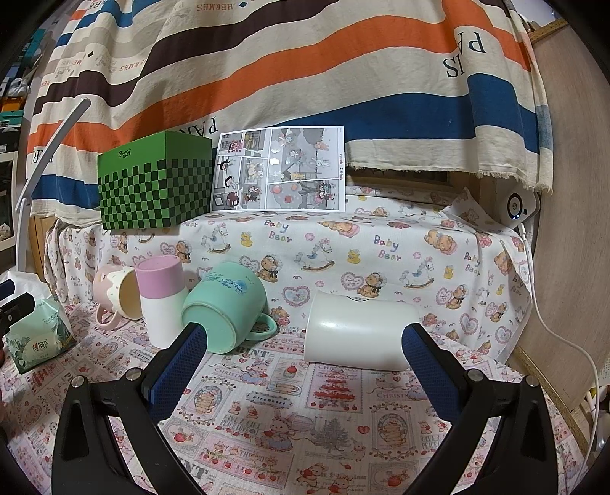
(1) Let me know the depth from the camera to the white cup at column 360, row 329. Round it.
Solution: The depth is 21 cm.
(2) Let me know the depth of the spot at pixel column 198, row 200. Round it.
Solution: The depth is 34 cm.
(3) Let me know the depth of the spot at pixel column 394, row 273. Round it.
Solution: The depth is 27 cm.
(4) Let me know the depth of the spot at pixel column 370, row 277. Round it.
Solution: The depth is 28 cm.
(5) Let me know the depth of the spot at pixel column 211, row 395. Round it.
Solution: The depth is 19 cm.
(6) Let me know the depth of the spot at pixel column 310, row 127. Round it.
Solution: The depth is 37 cm.
